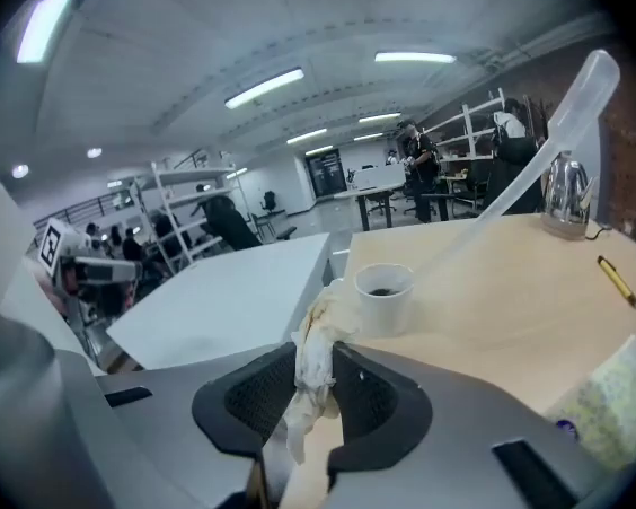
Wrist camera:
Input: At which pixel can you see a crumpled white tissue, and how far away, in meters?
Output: (x=311, y=362), 0.1 metres
